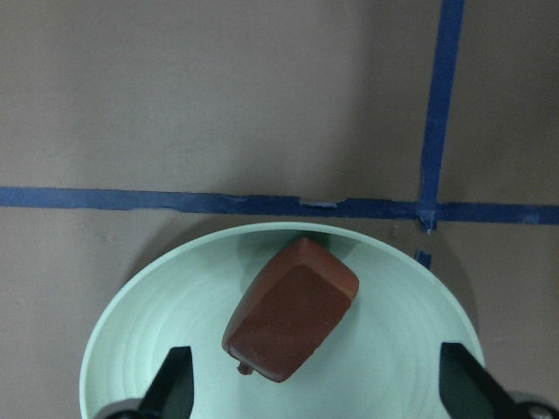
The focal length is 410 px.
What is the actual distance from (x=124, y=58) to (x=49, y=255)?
0.360 ft

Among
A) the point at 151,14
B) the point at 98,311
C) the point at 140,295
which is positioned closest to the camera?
the point at 151,14

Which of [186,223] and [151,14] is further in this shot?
[186,223]

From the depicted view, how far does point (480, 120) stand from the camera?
0.192 meters

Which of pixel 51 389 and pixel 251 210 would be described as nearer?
pixel 251 210

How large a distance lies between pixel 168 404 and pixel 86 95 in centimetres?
14.4

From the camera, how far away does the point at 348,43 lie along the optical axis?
0.595ft

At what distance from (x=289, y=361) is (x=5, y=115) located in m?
0.176

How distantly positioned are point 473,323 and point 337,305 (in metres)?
0.104

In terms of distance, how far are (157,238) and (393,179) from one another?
0.409 feet

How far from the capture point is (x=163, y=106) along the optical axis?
0.190 m

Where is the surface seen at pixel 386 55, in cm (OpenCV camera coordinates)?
(4.5, -7.0, 18.3)

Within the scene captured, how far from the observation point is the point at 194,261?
0.201 m

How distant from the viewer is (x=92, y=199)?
20.6cm

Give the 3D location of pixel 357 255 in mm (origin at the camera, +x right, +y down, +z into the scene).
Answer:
(35, 23, 204)

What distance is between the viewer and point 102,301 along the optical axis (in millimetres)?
223

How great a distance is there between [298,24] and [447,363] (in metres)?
0.148

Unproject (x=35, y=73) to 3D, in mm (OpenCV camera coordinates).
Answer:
(-114, -62, 185)

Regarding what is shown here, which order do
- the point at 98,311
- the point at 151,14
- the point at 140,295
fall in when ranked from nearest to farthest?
the point at 151,14
the point at 140,295
the point at 98,311

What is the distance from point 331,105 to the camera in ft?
0.626

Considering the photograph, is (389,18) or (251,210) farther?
(251,210)

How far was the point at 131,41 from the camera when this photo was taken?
0.181 meters

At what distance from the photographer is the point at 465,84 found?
0.187m
